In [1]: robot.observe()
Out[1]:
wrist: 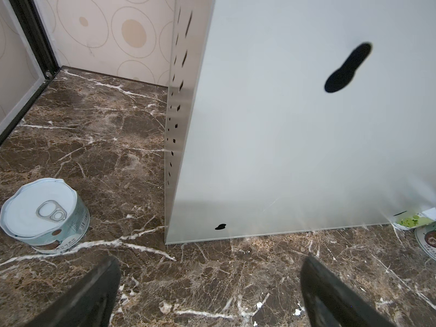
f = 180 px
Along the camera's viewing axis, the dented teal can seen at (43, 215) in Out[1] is 20.8 cm out.
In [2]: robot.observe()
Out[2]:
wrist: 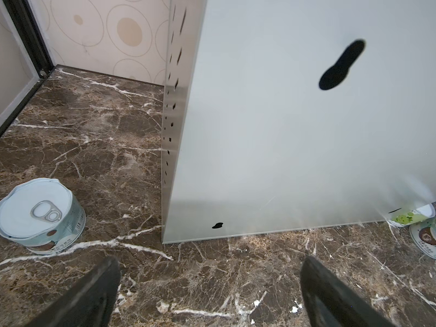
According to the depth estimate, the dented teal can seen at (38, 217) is 20.5 cm from the camera.
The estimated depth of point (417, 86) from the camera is 11.5 cm.
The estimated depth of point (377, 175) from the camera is 21.7 cm.
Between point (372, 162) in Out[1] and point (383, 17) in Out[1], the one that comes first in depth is point (383, 17) in Out[1].
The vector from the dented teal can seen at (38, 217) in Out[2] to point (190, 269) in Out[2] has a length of 20.6 cm.
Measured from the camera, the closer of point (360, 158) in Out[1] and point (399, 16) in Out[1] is point (399, 16) in Out[1].
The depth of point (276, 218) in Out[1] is 27.3 cm.
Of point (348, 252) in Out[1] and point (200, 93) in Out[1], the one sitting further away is point (348, 252) in Out[1].
